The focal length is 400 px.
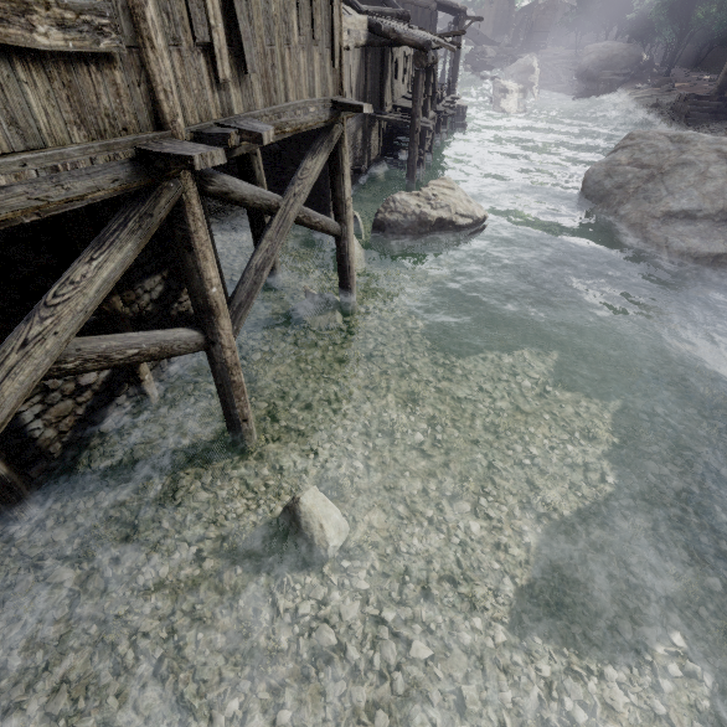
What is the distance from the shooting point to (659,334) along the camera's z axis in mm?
10312

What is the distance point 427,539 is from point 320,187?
11459mm

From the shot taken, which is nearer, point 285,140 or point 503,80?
point 285,140

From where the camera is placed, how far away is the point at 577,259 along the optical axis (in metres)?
13.7

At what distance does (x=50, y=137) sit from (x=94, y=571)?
505 centimetres

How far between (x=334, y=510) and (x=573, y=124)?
38644 mm

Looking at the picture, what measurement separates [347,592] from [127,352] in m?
4.03

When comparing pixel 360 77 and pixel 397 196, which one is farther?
pixel 360 77

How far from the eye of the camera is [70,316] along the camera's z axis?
11.3 feet

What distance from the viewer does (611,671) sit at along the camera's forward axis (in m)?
4.64

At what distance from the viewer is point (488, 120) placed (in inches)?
1304

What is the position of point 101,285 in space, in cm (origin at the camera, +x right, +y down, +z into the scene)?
(-238, -70, 366)

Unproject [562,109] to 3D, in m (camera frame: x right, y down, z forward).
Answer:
(19.05, -24.19, 38.27)

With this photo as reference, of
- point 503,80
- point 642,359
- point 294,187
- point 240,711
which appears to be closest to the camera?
point 240,711

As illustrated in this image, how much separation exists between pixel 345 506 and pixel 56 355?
4.30 metres

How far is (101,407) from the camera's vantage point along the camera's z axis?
6.57 metres

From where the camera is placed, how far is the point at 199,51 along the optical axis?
4223 mm

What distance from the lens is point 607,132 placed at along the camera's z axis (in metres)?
30.1

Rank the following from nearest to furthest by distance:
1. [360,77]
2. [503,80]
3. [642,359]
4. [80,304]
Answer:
1. [80,304]
2. [642,359]
3. [360,77]
4. [503,80]

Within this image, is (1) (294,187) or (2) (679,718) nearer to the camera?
(2) (679,718)

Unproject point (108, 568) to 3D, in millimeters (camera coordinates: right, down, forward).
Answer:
(-3349, 2706, 5201)

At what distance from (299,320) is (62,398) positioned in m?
5.09

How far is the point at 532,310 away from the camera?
1103 centimetres
